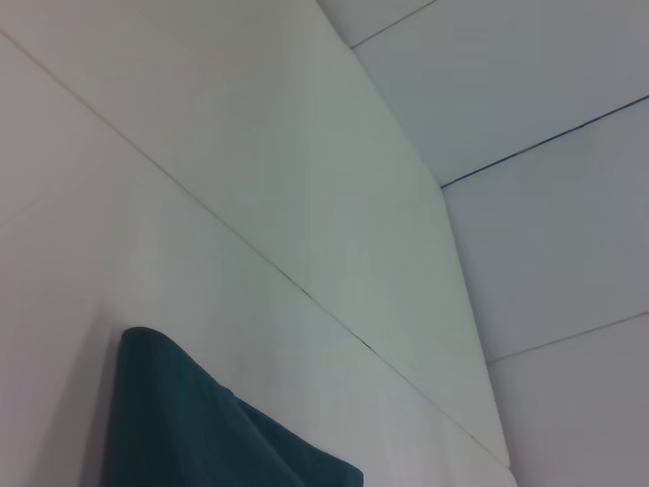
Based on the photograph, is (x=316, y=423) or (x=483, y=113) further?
(x=483, y=113)

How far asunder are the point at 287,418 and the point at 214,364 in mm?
78

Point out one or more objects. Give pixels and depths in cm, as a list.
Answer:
- shirt (193, 426): 28.8 cm

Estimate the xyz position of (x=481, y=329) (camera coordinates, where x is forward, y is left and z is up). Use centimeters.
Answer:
(108.4, -28.5, -14.3)

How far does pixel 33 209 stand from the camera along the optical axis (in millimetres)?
289

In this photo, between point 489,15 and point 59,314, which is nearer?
point 59,314

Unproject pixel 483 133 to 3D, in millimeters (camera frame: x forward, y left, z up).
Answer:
(1155, -307, 213)

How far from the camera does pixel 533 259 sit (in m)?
1.09

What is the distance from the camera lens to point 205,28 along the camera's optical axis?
21.18 inches

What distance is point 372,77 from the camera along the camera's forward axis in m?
1.05

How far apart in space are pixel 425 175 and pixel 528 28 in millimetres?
313

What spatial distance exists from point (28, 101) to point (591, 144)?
1045 millimetres

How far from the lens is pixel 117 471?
0.885 feet

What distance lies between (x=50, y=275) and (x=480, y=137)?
100.1 centimetres

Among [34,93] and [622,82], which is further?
[622,82]

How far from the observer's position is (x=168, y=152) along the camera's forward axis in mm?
409

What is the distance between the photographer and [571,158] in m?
1.14

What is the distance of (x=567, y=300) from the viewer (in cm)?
102.5
